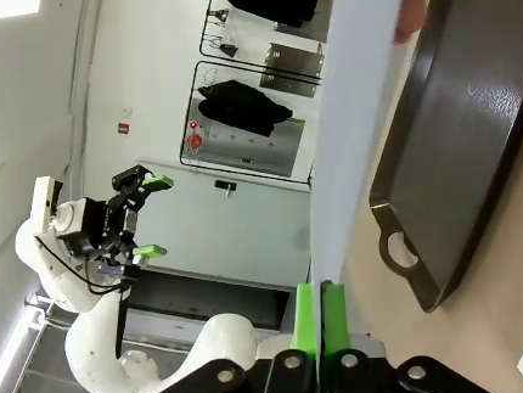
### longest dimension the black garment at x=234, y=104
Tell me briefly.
Probably 84.2 centimeters.

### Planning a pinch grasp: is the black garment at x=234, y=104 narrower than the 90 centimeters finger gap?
yes

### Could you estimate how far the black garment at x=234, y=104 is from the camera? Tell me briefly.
Depth: 398.8 centimeters.

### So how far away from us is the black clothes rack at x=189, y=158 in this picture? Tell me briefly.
433.2 centimeters or so.

